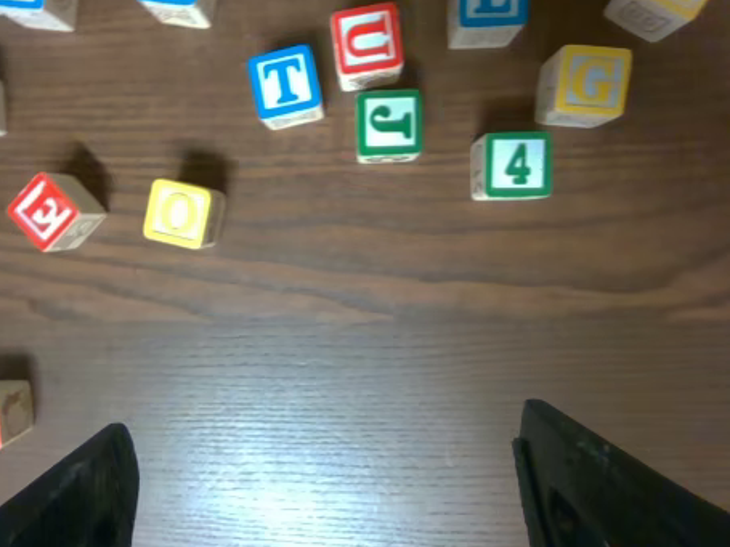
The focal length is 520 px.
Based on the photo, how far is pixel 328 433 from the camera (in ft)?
0.952

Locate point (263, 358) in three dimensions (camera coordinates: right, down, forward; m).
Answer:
(-0.057, 0.047, 0.286)

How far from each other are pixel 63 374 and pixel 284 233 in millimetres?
154

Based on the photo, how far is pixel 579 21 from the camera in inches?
10.68

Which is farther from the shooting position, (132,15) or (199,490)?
(199,490)

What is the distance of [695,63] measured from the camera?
274 millimetres

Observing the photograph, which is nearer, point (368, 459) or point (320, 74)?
point (320, 74)

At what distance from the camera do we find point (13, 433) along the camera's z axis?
10.64 inches

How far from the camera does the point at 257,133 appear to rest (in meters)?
0.274

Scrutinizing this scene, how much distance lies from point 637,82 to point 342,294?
18.4 cm

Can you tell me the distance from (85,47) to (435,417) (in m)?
0.279

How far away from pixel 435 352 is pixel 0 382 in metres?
0.250

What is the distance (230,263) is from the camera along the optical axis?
0.281 meters

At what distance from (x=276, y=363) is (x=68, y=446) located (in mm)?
136

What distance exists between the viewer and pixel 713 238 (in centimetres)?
28.2

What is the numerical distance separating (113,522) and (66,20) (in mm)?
274

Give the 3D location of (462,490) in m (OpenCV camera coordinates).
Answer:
(0.053, 0.119, 0.294)

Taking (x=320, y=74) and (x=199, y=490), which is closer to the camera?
(x=320, y=74)

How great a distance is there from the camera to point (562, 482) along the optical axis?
0.083 metres

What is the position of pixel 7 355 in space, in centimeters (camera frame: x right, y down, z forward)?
(-21.0, 4.8, 28.4)

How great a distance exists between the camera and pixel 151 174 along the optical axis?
0.275m
